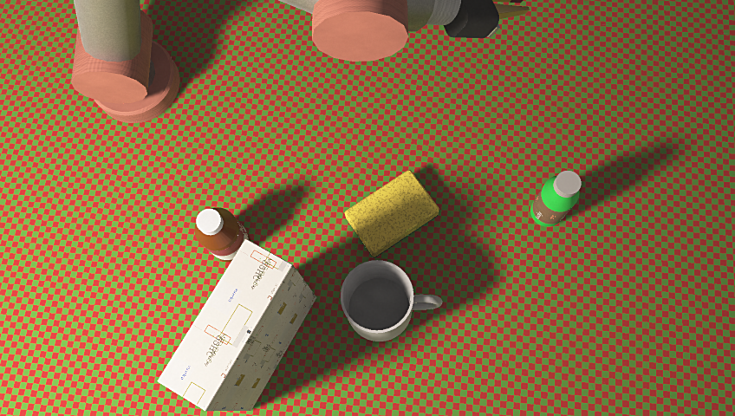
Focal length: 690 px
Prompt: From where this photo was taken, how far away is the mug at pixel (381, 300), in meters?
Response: 0.913 metres

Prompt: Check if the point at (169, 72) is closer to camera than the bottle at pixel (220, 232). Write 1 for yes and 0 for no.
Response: 0

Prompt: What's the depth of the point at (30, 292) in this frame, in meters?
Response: 0.941 metres

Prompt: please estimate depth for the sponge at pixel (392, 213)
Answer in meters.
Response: 0.917 metres

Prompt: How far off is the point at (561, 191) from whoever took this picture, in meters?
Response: 0.821 metres

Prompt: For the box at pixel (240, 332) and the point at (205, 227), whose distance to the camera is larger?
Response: the point at (205, 227)

